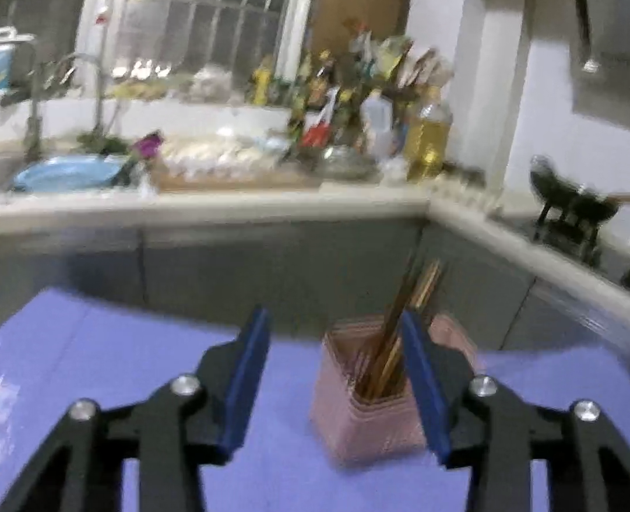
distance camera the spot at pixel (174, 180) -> about 27.8 in
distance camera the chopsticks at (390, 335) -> about 14.6 in
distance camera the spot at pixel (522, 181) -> about 47.8 in
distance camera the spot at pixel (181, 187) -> about 27.6 in
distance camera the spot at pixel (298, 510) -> about 10.9 in
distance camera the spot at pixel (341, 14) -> about 47.3 in
